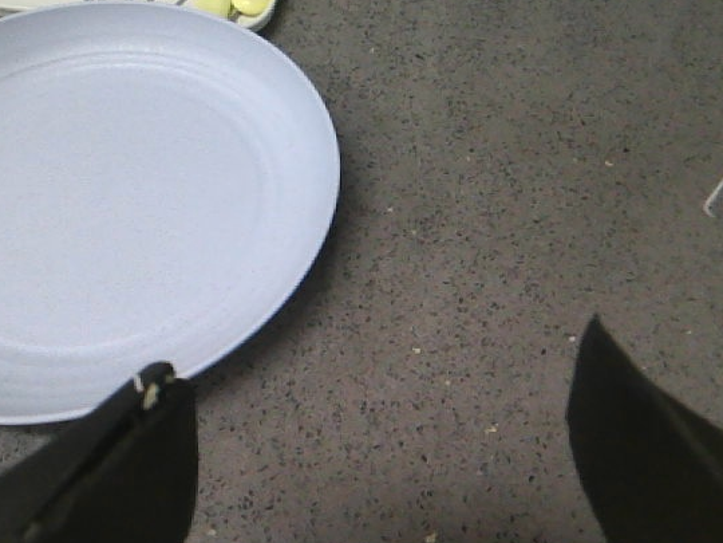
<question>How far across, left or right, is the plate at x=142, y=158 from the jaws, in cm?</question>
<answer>Around 11.6 cm left.</answer>
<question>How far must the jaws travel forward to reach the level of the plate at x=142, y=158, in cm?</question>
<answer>I'd say 22.2 cm.</answer>
